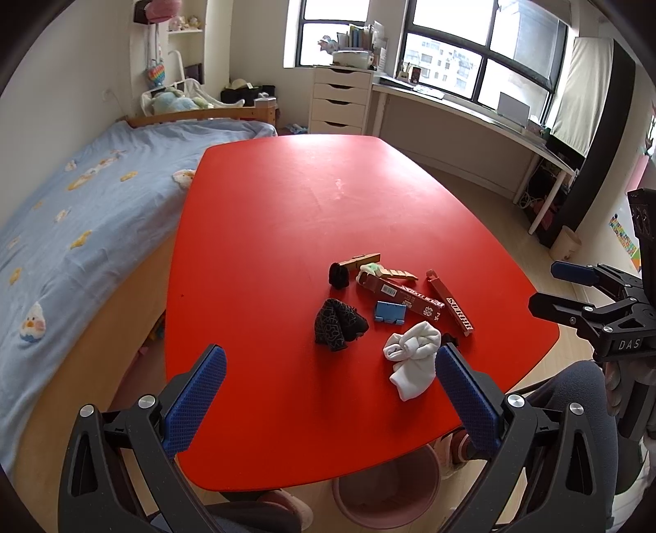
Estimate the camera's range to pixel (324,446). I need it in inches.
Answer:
I'd say 6.8 in.
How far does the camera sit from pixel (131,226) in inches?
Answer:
About 16.6 in.
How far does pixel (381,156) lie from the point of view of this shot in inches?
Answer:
Estimated at 22.9 in.
